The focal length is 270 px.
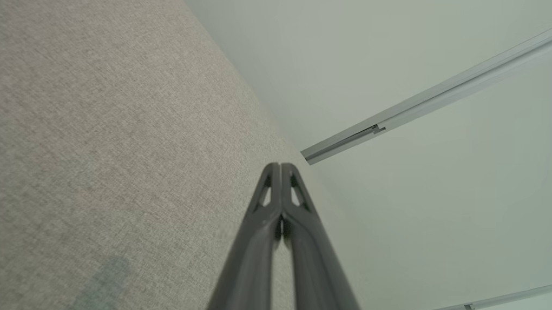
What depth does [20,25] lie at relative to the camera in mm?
143

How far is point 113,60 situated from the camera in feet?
0.606

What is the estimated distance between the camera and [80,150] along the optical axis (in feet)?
0.482

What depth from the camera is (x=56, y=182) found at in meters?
0.133

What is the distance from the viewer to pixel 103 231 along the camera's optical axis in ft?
0.469

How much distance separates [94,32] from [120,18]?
3.3 cm

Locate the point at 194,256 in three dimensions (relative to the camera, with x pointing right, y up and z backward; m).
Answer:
(-0.053, -0.066, -0.180)

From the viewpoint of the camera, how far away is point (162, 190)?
0.178m

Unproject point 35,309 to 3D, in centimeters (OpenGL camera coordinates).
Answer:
(-9.9, -6.4, -11.3)

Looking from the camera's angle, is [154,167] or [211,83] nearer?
[154,167]

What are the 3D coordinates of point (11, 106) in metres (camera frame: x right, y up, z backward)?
(-0.128, 0.024, -0.128)

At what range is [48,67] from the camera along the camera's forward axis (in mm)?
148

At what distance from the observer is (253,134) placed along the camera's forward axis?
297 millimetres

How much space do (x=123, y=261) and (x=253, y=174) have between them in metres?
0.140

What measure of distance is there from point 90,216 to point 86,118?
0.057 m

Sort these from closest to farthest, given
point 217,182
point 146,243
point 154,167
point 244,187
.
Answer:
point 146,243, point 154,167, point 217,182, point 244,187

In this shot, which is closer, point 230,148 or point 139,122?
point 139,122

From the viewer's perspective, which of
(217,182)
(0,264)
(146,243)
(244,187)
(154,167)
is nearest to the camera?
(0,264)

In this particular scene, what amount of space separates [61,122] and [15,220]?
53 millimetres

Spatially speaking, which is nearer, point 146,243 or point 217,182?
point 146,243

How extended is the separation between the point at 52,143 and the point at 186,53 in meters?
0.155

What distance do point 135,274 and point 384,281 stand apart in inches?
18.64

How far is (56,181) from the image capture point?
5.24 inches
